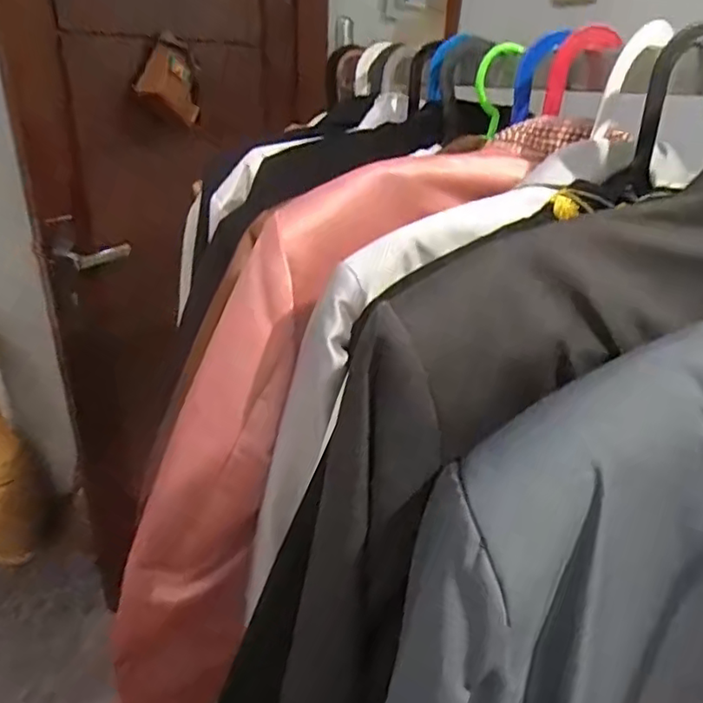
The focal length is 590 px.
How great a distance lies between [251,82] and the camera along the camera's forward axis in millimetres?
1576

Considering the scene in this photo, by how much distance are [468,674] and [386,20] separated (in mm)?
2027

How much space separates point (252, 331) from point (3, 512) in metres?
2.015

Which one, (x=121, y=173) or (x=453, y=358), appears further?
(x=121, y=173)

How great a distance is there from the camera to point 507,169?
18.10 inches

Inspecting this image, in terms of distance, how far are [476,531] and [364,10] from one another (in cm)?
193.7

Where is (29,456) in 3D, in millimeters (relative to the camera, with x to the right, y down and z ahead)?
(-1071, 350, 1970)

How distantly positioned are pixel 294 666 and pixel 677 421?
0.910 feet

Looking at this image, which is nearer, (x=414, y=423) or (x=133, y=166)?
(x=414, y=423)

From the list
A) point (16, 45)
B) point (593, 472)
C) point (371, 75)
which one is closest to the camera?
point (593, 472)

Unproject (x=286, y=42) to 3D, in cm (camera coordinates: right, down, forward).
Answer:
(-18.3, -87.6, 167.9)

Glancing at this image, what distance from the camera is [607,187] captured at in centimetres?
40.0

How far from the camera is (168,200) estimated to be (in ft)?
4.675

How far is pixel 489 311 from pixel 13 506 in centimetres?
215.7

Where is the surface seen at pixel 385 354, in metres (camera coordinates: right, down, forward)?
(0.018, 0.002, 0.303)

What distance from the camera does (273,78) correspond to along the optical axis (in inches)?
66.33

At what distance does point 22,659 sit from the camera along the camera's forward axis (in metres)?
1.555

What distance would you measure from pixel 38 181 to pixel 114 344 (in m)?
0.428

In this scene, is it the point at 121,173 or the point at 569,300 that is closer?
the point at 569,300

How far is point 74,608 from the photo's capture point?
65.14 inches

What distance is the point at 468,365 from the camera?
309 mm

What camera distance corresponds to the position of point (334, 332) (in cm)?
39.4

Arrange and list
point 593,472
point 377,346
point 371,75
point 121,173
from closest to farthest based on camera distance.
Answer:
1. point 593,472
2. point 377,346
3. point 371,75
4. point 121,173
